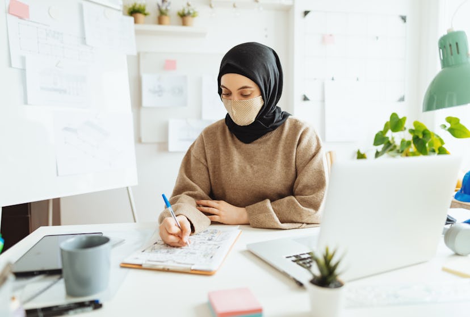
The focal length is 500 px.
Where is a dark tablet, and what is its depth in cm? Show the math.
Pixel: (43, 256)
Edge pixels: (14, 273), (101, 232)
Span in pixels = sqrt((101 - 14)^2 + (273 - 232)^2) = 96 px
Real span ≈ 19.2 cm
Depth = focal length * real span / span in pixels = 500 * 19.2 / 96 = 100.0 cm
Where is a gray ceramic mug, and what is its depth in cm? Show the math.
Pixel: (85, 265)
Edge pixels: (81, 295), (89, 236)
Span in pixels = sqrt((89 - 81)^2 + (295 - 236)^2) = 60 px
Real span ≈ 10.2 cm
Depth = focal length * real span / span in pixels = 500 * 10.2 / 60 = 85.0 cm
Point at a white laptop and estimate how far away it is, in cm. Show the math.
Pixel: (374, 216)
Edge pixels: (271, 264), (456, 177)
Span in pixels = sqrt((456 - 271)^2 + (264 - 177)^2) = 204 px
Real span ≈ 37.0 cm
Depth = focal length * real span / span in pixels = 500 * 37.0 / 204 = 90.7 cm
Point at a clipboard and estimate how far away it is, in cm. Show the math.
Pixel: (186, 256)
Edge pixels: (120, 264), (234, 243)
Span in pixels = sqrt((234 - 120)^2 + (264 - 243)^2) = 116 px
Real span ≈ 23.7 cm
Depth = focal length * real span / span in pixels = 500 * 23.7 / 116 = 102.2 cm
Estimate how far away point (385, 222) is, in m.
0.899
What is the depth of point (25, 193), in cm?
164.1
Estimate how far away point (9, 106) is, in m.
1.609
